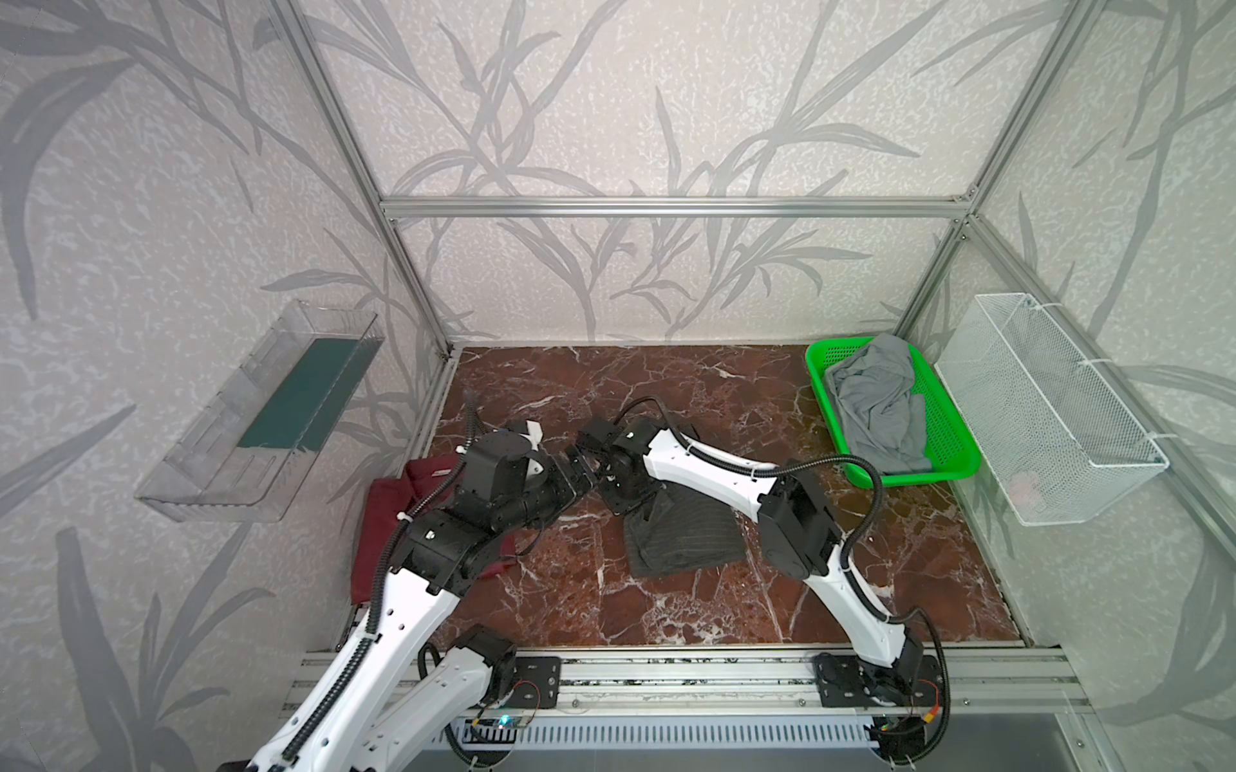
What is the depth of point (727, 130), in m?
0.89
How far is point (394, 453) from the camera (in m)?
1.06
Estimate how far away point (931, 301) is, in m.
1.14
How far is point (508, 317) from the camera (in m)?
1.23
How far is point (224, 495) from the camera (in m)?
0.65
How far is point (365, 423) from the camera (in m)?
0.97
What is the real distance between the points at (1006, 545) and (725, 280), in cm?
79.2
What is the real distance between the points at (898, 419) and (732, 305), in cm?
46.8
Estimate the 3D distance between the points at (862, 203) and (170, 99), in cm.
108.9
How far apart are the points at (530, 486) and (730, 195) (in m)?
0.72
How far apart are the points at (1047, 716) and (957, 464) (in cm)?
42.4
